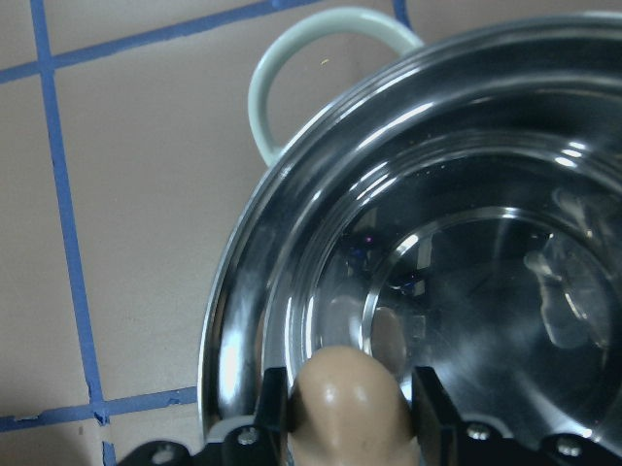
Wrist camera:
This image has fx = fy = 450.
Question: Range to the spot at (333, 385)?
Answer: Looking through the camera, the spot at (333, 385) is about 18.9 centimetres away.

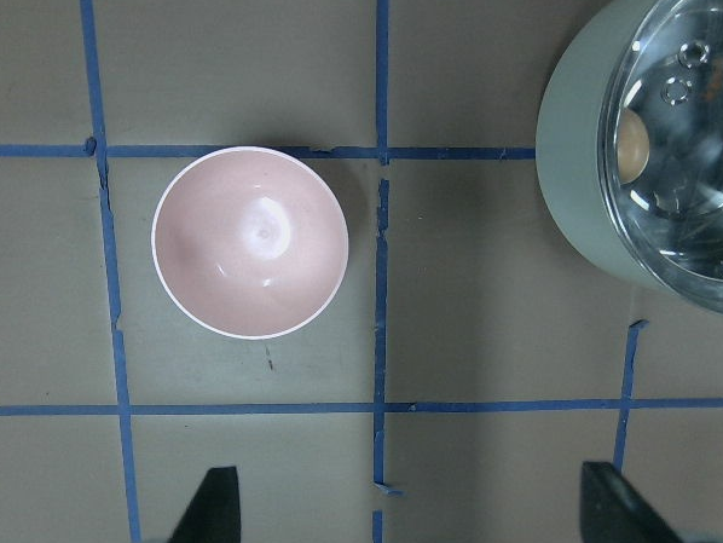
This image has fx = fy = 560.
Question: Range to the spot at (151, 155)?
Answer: Looking through the camera, the spot at (151, 155) is about 48.1 centimetres away.

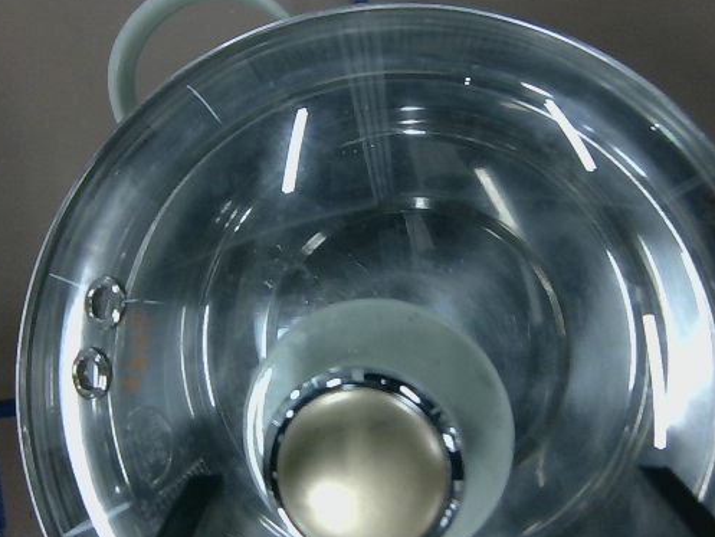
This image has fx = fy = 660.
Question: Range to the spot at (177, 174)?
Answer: Looking through the camera, the spot at (177, 174) is about 22.8 centimetres away.

